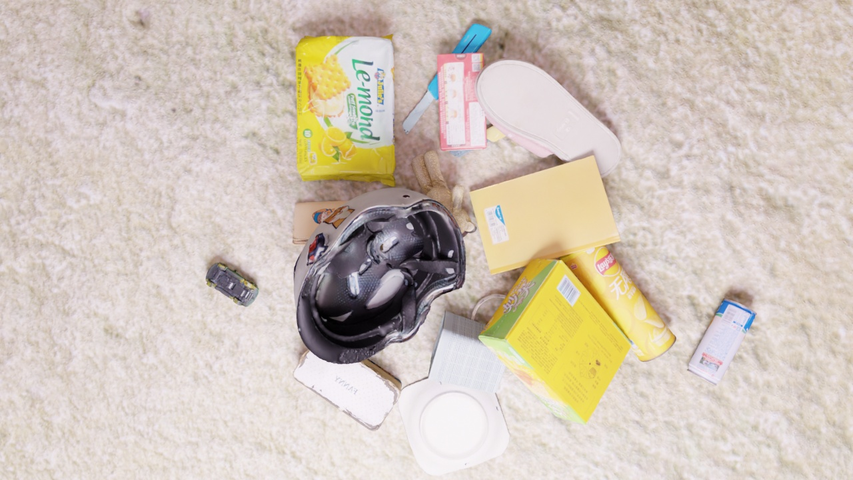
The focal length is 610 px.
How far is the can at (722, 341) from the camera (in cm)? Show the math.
Opposite edges: (741, 304), (701, 377)
True size across the view ≈ 13.4 cm
Size in pixels = sqrt((741 - 701)^2 + (377 - 304)^2) = 83 px
Depth = focal length * true size / size in pixels = 610 * 13.4 / 83 = 98.5 cm
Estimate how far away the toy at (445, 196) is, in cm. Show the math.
Opposite edges: (415, 157), (475, 231)
True size across the view ≈ 15.5 cm
Size in pixels = sqrt((475 - 415)^2 + (231 - 157)^2) = 95 px
Depth = focal length * true size / size in pixels = 610 * 15.5 / 95 = 99.5 cm
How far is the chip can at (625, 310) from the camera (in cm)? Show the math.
Opposite edges: (582, 250), (662, 354)
True size across the view ≈ 21.0 cm
Size in pixels = sqrt((662 - 582)^2 + (354 - 250)^2) = 131 px
Depth = focal length * true size / size in pixels = 610 * 21.0 / 131 = 97.8 cm
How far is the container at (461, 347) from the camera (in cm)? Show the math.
Opposite edges: (434, 348), (505, 368)
True size across the view ≈ 11.6 cm
Size in pixels = sqrt((505 - 434)^2 + (368 - 348)^2) = 74 px
Depth = focal length * true size / size in pixels = 610 * 11.6 / 74 = 95.6 cm
